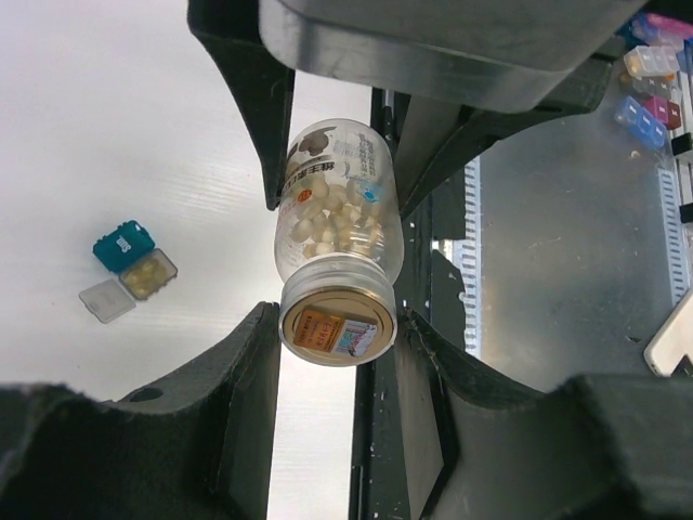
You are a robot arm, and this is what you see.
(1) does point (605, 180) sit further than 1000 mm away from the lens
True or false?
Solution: false
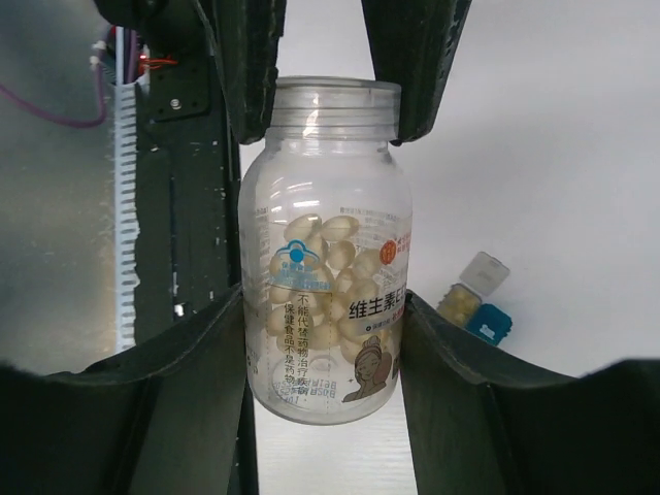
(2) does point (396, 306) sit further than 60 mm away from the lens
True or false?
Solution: true
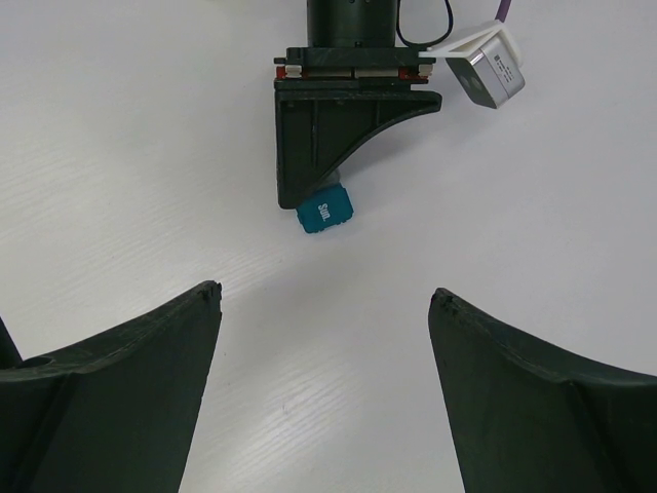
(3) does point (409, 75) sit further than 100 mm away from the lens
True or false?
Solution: true
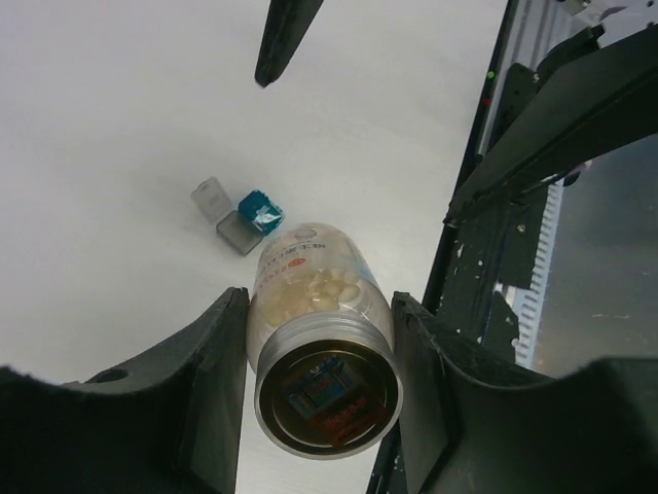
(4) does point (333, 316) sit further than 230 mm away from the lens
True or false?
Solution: false
